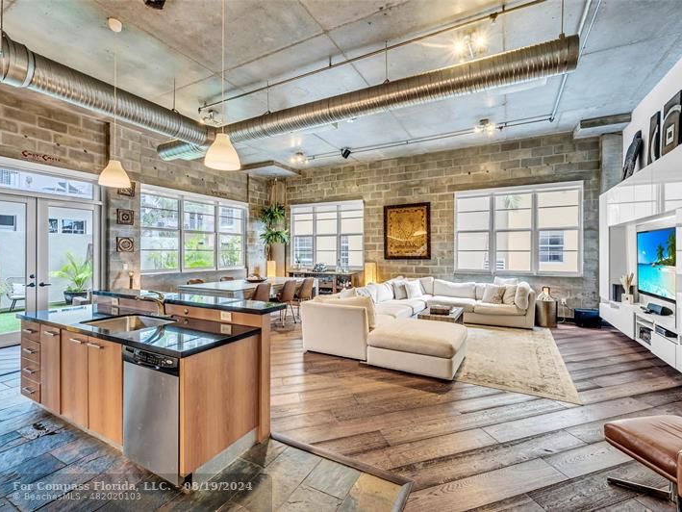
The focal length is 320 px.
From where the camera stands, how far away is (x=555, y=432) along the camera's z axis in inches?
92.9

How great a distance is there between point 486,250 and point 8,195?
26.3ft

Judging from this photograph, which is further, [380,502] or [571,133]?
[571,133]

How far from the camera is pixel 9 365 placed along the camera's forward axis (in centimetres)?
378

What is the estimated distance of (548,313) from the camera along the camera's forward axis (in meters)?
5.62

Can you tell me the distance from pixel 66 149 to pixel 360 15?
15.7 ft

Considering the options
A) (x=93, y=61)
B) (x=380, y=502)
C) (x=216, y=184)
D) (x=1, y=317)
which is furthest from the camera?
(x=216, y=184)

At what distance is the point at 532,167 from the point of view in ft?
20.3

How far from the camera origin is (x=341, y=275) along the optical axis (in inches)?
304

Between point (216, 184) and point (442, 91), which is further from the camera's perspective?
point (216, 184)

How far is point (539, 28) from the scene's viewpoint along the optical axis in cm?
305

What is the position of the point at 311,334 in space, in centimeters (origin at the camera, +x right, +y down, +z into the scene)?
(-39, 102, 415)

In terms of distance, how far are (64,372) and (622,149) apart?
7.93 m

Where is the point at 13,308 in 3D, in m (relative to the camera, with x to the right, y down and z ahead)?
(-4.62, 0.74, 4.54)

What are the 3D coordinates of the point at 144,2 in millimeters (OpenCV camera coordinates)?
(-1613, -2086, 2632)

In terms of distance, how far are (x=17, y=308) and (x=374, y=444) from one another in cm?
540

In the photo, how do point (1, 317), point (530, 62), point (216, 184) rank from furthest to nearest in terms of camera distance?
point (216, 184) > point (1, 317) > point (530, 62)

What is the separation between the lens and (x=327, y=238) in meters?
8.53

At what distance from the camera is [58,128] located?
187 inches

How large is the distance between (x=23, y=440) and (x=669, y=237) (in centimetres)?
619

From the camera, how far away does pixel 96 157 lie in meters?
5.21

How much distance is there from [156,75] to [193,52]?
804mm

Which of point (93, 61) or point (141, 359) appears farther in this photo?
point (93, 61)
